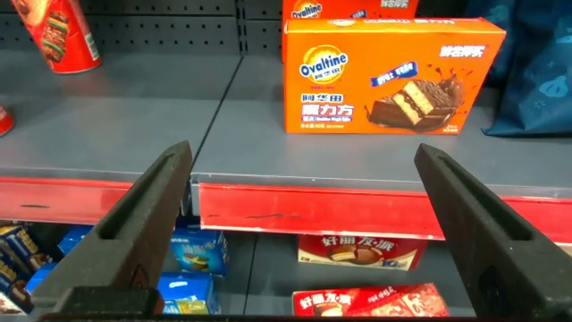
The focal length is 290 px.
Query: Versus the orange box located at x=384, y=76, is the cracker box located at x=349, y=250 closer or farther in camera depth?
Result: Farther
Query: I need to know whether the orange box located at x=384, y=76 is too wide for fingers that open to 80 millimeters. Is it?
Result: Yes
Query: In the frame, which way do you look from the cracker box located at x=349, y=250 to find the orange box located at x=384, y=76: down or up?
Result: Up
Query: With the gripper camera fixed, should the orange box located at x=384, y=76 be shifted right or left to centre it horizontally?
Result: Left
